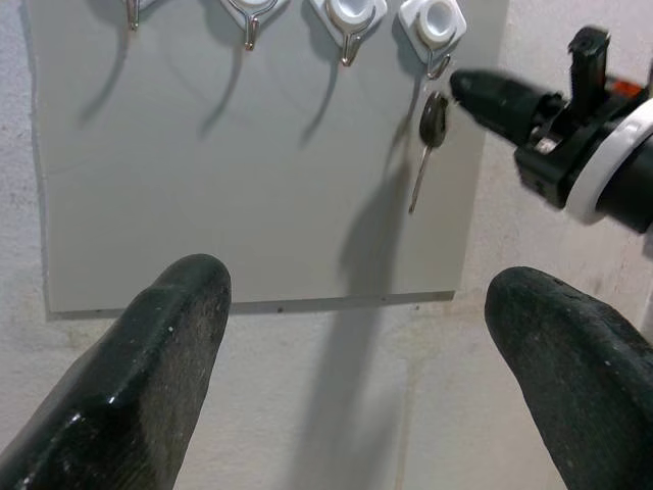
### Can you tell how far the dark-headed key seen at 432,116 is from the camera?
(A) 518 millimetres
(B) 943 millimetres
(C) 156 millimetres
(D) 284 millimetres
(D) 284 millimetres

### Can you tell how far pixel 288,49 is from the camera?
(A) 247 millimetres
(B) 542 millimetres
(A) 247 millimetres

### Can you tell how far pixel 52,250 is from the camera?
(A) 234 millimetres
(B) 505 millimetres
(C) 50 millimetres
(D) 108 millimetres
(A) 234 millimetres

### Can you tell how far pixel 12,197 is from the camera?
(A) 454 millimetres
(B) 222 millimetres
(B) 222 millimetres

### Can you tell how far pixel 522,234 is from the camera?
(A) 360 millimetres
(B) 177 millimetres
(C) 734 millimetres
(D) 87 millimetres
(A) 360 millimetres

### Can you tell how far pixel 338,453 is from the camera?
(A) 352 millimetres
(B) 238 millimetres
(A) 352 millimetres

